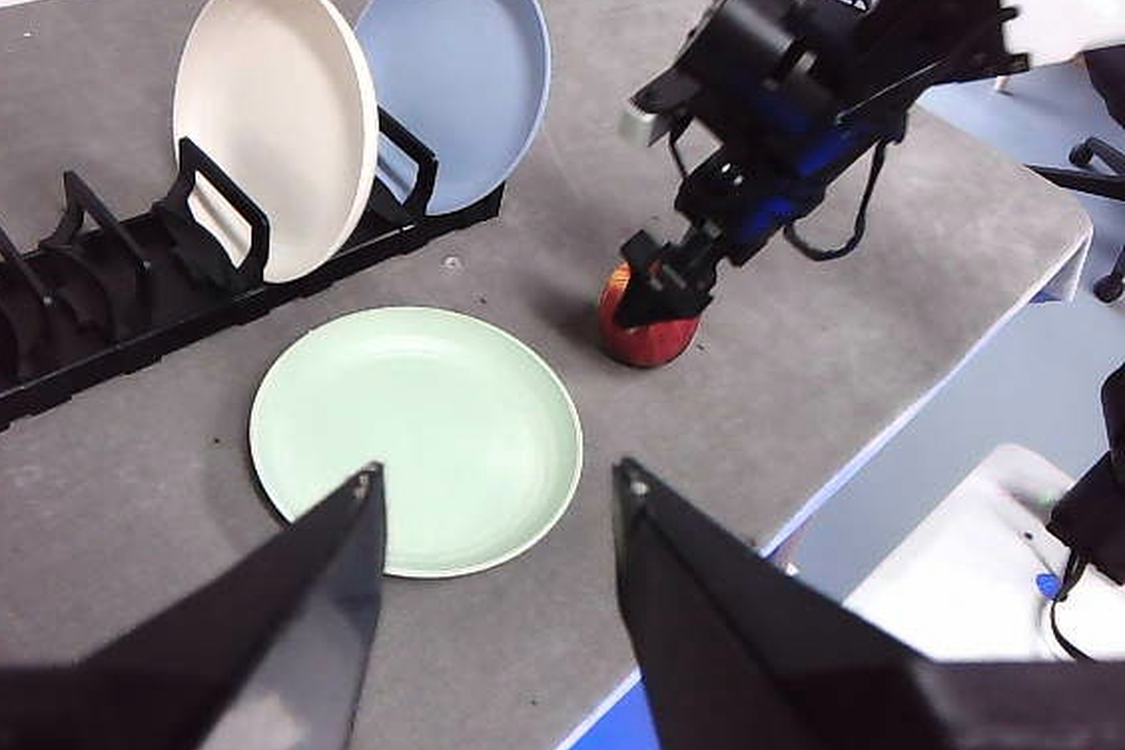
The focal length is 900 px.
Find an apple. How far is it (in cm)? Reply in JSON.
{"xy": [649, 346], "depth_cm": 62.0}
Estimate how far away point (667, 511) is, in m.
0.111
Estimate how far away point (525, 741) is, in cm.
45.6
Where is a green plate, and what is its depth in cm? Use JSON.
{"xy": [427, 391], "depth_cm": 59.0}
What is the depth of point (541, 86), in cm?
64.5
